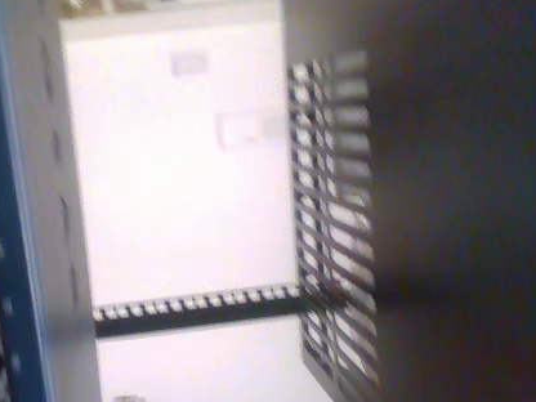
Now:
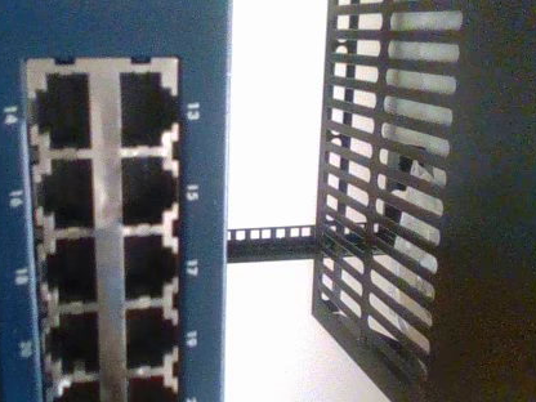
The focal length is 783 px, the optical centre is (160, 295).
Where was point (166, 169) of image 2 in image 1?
out of view
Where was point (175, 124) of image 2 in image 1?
out of view
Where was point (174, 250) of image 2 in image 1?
out of view
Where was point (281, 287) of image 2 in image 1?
hidden
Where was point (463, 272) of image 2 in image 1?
[393, 310]
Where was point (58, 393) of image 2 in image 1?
out of view
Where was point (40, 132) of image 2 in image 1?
out of view
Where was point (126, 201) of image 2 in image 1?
out of view
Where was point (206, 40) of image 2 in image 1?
out of view
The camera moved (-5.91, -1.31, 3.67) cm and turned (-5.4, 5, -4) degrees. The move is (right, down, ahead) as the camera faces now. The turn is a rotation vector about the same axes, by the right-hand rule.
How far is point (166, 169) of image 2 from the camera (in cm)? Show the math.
In image 1: out of view, so can't triangulate
Depth by eye ≈ 14.2 cm
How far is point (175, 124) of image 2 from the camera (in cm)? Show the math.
In image 1: out of view, so can't triangulate
Depth by eye ≈ 14.0 cm
